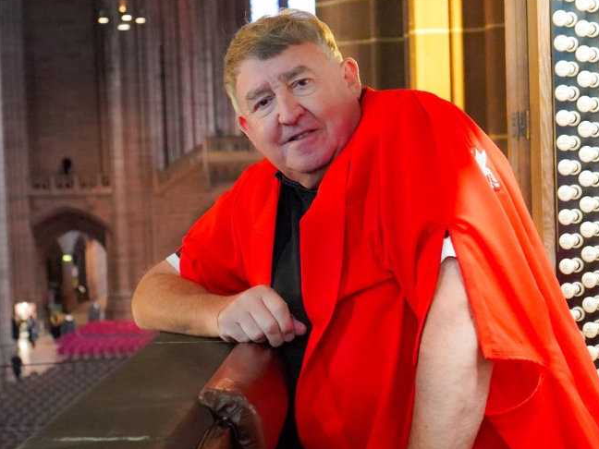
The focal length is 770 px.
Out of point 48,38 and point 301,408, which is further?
point 48,38

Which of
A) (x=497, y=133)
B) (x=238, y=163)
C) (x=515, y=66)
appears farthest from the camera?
(x=238, y=163)

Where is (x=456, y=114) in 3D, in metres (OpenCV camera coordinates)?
(0.21, -0.15, 1.04)

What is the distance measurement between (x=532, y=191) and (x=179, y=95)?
48.0ft

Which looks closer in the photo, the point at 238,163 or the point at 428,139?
the point at 428,139

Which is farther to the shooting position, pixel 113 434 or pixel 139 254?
pixel 139 254

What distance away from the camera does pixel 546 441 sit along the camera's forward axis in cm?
94

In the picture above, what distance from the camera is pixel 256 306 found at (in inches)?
45.3

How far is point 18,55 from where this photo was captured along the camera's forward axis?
15346 millimetres

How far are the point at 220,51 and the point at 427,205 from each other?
1569 cm

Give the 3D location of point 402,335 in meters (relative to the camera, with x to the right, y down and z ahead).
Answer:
(0.14, 0.15, 1.02)

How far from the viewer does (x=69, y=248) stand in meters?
16.7

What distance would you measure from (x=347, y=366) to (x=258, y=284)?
26 centimetres

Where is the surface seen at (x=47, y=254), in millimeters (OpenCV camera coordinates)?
(-5372, 641, 16355)

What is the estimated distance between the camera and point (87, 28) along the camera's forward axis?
15.7 m

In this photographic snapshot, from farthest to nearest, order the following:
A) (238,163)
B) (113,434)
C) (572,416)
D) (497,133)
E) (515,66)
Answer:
(238,163) > (497,133) > (515,66) > (572,416) > (113,434)

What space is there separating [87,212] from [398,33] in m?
13.8

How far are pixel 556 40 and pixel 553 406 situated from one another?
940 millimetres

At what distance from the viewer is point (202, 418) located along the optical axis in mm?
846

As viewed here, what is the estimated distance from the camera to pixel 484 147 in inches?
41.9

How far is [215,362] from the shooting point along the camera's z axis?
1113mm

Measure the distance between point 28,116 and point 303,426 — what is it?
52.5ft

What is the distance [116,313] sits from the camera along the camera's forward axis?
49.6 ft
